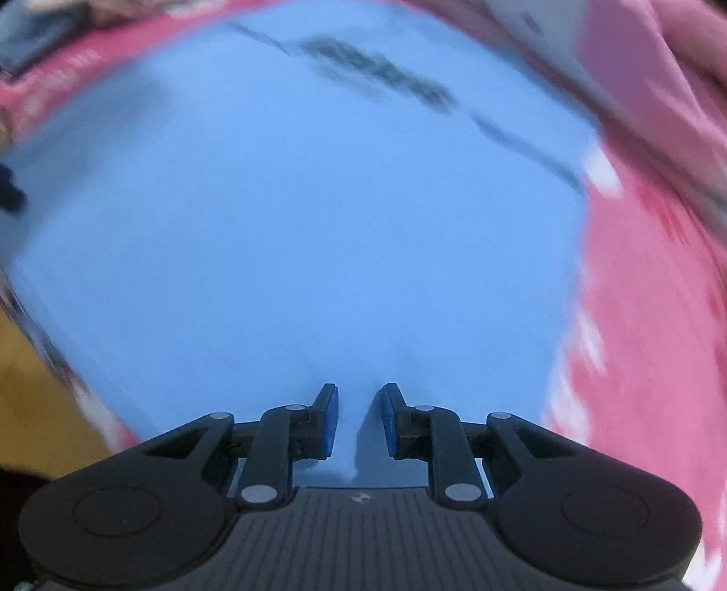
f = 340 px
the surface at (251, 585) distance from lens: 35 mm.
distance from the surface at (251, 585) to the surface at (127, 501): 29 mm.
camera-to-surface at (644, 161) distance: 337 mm.
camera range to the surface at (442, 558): 42 mm.
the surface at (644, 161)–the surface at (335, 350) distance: 479 mm.
